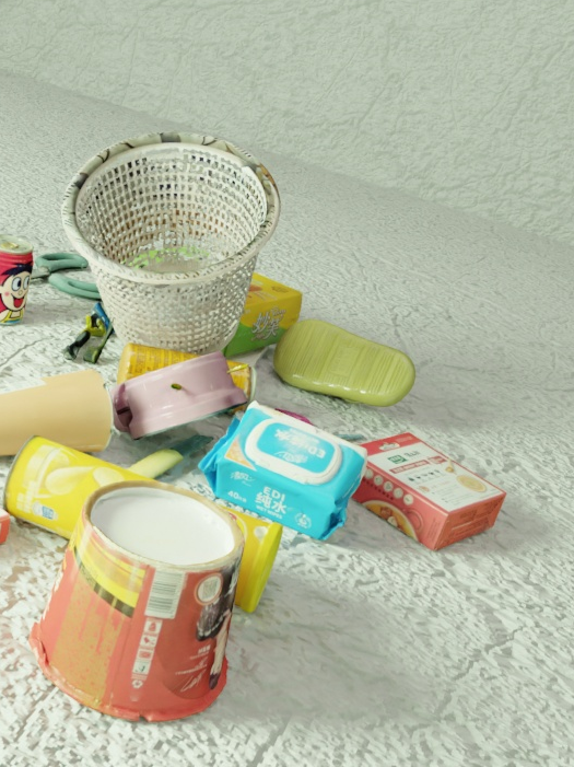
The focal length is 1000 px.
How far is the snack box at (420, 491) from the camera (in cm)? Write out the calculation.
Edges: (361, 444), (493, 525)
True span parallel to the image plane ≈ 15.4 cm
Span in pixels = √((493 − 361)² + (525 − 444)²) = 155 px
Depth = focal length × true span / span in pixels = 1000 × 15.4 / 155 = 99.4 cm
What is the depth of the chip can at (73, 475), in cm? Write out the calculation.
Edges: (11, 466), (270, 571)
True span parallel to the image plane ≈ 21.9 cm
Span in pixels = √((270 − 11)² + (571 − 466)²) = 279 px
Depth = focal length × true span / span in pixels = 1000 × 21.9 / 279 = 78.5 cm
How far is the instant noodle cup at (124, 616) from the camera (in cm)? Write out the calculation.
Edges: (136, 480), (136, 720)
True span parallel to the image plane ≈ 16.0 cm
Span in pixels = 720 − 480 = 240 px
Depth = focal length × true span / span in pixels = 1000 × 16.0 / 240 = 66.7 cm
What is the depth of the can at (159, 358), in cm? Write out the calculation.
Edges: (119, 362), (254, 383)
True span parallel to the image plane ≈ 15.0 cm
Span in pixels = √((254 − 119)² + (383 − 362)²) = 137 px
Depth = focal length × true span / span in pixels = 1000 × 15.0 / 137 = 109.5 cm
